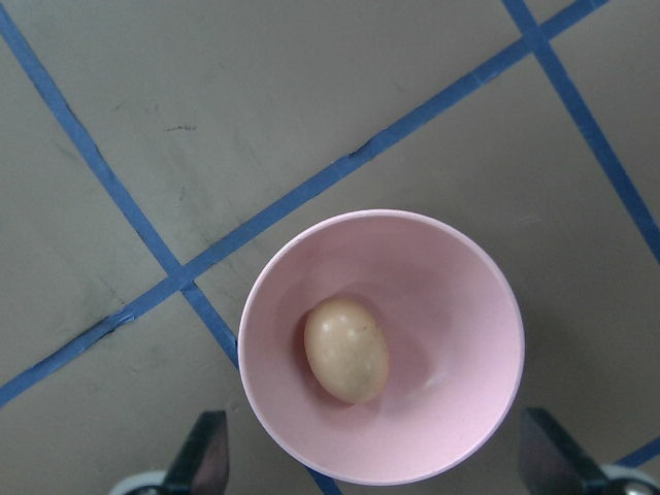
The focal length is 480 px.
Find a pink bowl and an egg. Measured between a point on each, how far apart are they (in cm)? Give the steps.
Pink bowl: pixel (485, 310), depth ≈ 23.7 cm
Egg: pixel (348, 350), depth ≈ 24.6 cm
Difference in the image plane ≈ 7.1 cm
Depth difference = 24.6 - 23.7 = 0.9 cm
Total distance = √(difference in the image plane² + depth difference²) = √(7.1² + 0.9²) = 7.2 cm
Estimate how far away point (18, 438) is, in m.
0.299
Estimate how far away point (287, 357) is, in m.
0.262
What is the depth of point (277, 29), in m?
0.263
